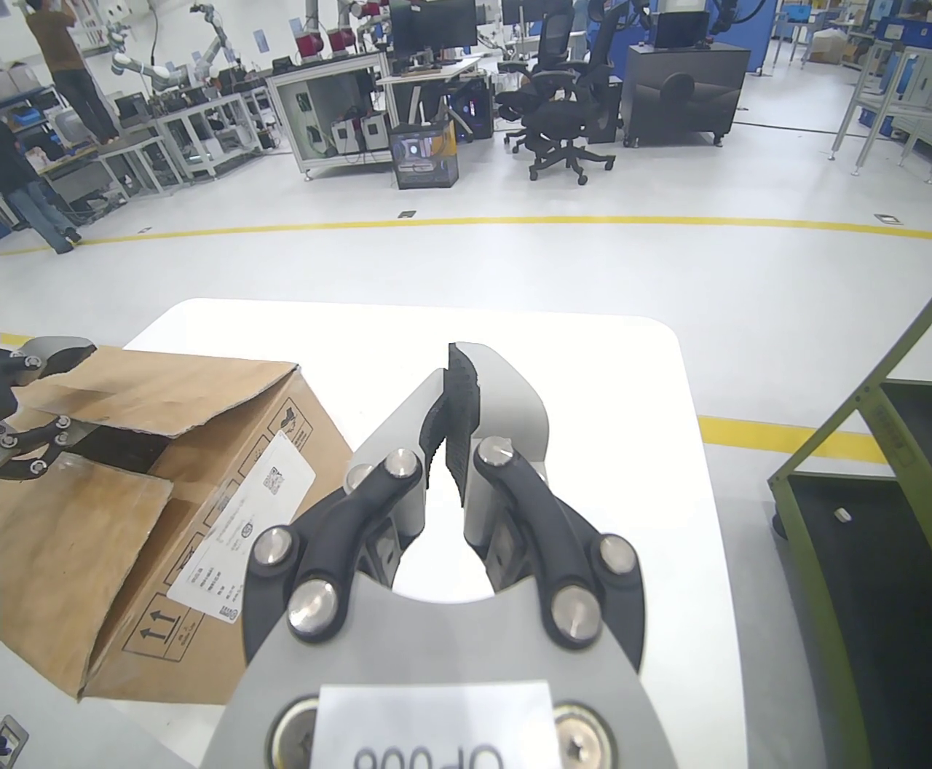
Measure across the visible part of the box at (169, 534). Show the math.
Actual size ≈ 24.7 cm
Edges: (156, 701), (185, 355)
Size in pixels = √((185 - 156)² + (701 - 355)²) = 347 px
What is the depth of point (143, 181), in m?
4.090
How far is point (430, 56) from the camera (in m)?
2.761
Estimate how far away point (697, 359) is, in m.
1.249
